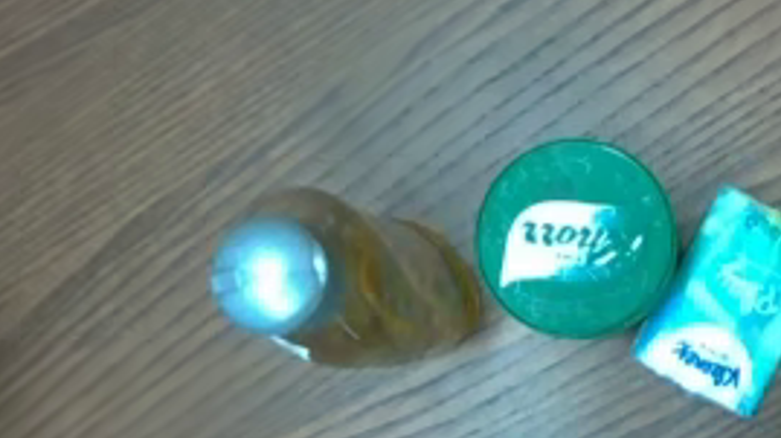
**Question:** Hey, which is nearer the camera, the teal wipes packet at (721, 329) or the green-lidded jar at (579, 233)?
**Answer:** The green-lidded jar

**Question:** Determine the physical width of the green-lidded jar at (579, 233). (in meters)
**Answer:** 0.063 meters

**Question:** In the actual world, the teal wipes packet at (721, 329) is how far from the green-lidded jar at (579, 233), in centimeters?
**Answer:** 8.5 centimeters

